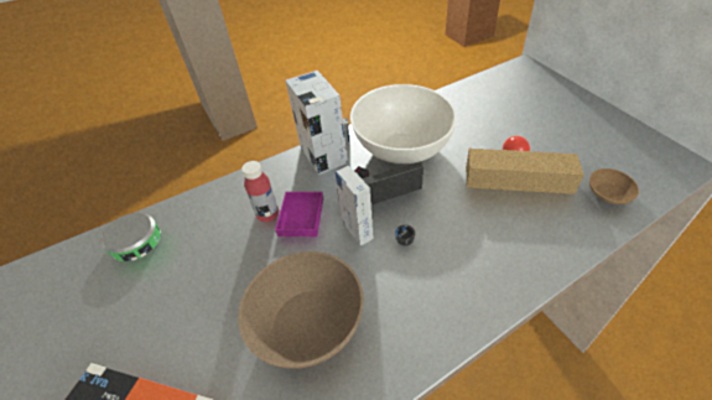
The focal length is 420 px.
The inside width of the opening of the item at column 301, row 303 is 6.6 inches.
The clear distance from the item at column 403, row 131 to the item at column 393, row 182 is 0.4 inches.
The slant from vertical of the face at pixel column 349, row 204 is 0 degrees.
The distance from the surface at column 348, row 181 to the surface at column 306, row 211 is 6.7 inches.
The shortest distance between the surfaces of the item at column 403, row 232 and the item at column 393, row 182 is 3.0 inches.
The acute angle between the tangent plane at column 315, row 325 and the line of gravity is 90 degrees.
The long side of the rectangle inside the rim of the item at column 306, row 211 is 3.4 inches.
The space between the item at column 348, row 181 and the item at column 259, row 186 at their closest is 4.9 inches.
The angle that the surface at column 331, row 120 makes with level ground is 90 degrees.
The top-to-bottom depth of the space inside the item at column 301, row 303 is 2.4 inches.
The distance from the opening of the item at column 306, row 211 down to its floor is 0.6 inches.
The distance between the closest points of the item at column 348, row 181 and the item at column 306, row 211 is 1.7 inches.
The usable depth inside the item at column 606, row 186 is 0.9 inches.
